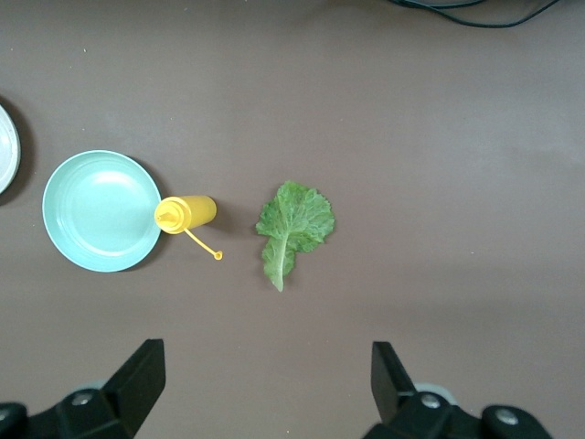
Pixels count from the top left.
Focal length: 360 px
- Judging by the picture, is the yellow squeeze bottle right of the gripper or left of it?
- left
- Someone wants to drag the green lettuce leaf to the yellow squeeze bottle. Do they drag it right or left in the picture?
- left
- For the gripper to reach the yellow squeeze bottle, is the correct image-space direction down or up?
- up
- Would the fingertips move past the green lettuce leaf with the gripper advancing 10 in?
- no
- Quick question: up or down in the image to get the gripper away from the green lettuce leaf?
- down
